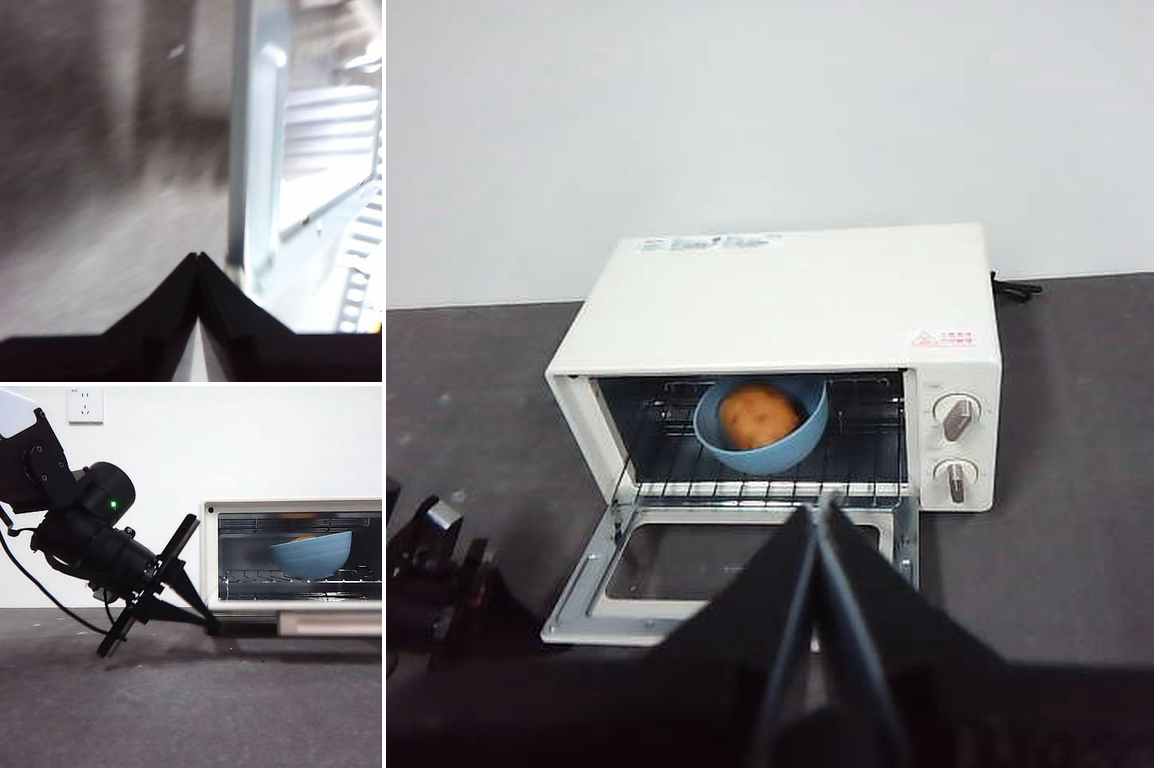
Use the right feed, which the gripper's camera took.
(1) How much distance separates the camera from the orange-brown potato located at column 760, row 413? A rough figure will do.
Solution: approx. 604mm
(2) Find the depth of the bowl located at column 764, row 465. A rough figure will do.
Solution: approx. 626mm
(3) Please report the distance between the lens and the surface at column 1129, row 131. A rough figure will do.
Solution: approx. 788mm
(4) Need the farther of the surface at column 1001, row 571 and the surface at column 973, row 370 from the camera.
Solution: the surface at column 1001, row 571
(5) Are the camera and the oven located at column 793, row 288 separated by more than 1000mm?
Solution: no
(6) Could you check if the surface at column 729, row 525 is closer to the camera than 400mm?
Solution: no
